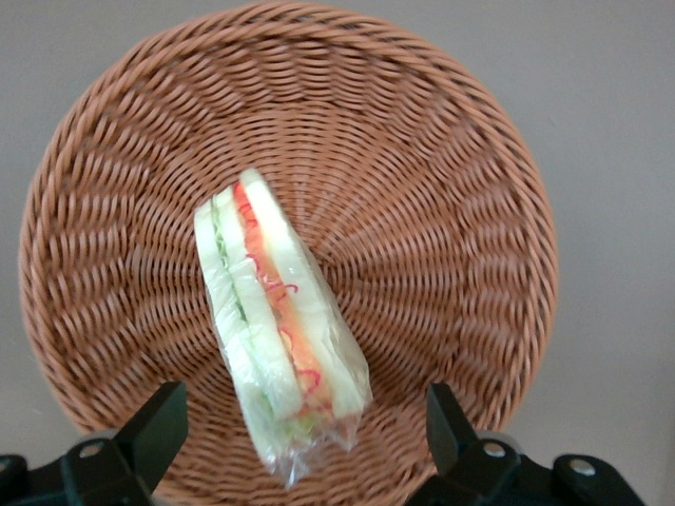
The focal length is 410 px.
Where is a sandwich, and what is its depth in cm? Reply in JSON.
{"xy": [277, 337], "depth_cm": 17.7}
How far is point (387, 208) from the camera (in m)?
0.263
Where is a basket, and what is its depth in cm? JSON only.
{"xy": [442, 190], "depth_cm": 26.2}
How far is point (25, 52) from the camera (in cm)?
25.6
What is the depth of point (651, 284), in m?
0.289
